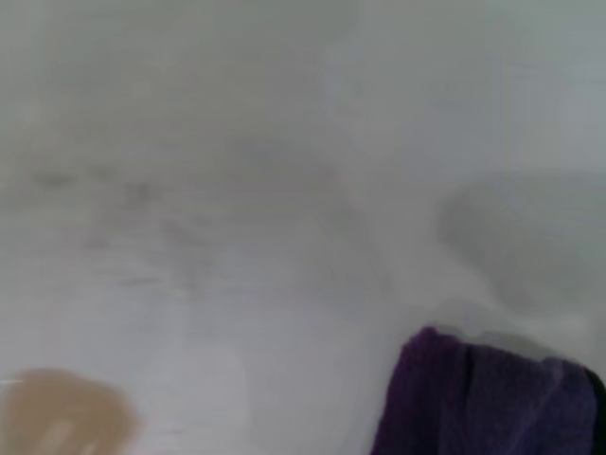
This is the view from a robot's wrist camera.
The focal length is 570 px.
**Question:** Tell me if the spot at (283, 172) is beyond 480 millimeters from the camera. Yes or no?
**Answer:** No

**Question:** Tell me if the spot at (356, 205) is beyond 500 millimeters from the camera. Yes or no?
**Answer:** No

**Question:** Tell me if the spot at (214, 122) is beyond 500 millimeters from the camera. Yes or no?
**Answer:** No

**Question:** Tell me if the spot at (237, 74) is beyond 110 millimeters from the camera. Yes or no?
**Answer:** Yes

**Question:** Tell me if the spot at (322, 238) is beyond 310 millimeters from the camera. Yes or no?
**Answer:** No

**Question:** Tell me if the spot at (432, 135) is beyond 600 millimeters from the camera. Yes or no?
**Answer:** No

